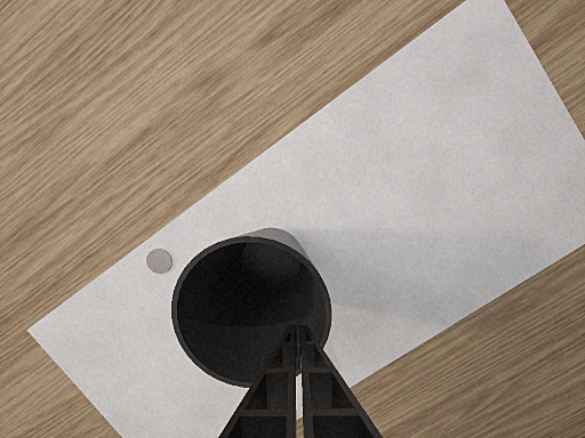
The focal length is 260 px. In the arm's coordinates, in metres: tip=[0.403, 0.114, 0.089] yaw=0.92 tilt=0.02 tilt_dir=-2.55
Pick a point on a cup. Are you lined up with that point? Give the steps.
Cup: pixel (247, 303)
Spot straight below the gripper: (298, 263)
Offset right in the picture ≈ -0.041 m
Offset up in the picture ≈ -0.022 m
Picture right, in the arm's axes = (cos(yaw), sin(yaw)) = (cos(0.92), sin(0.92)) = (0.606, 0.796)
Picture up, in the arm's axes = (-sin(yaw), cos(yaw)) = (-0.796, 0.606)
Move = offset right · picture right + offset up · picture up = -0.041 · (0.606, 0.796) + (-0.022) · (-0.796, 0.606) = (-0.007, -0.046) m
New position = tip + move = (0.403, 0.114) + (-0.007, -0.046) = (0.396, 0.068) m
Distance to move = √((-0.007)² + (-0.046)²) = 0.047 m
Lined up (within 0.02 m)? 0.047 ≥ 0.02, so no
